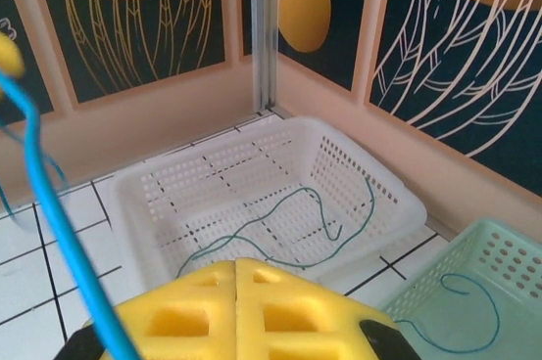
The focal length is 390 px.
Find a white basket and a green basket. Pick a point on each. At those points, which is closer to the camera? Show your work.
White basket: at (187, 198), depth ≈ 59.9 cm
Green basket: at (490, 253), depth ≈ 47.4 cm
Compare the depths: 47.4 < 59.9
Closer: green basket
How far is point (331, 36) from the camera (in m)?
0.670
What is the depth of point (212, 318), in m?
0.067
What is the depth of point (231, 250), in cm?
54.7
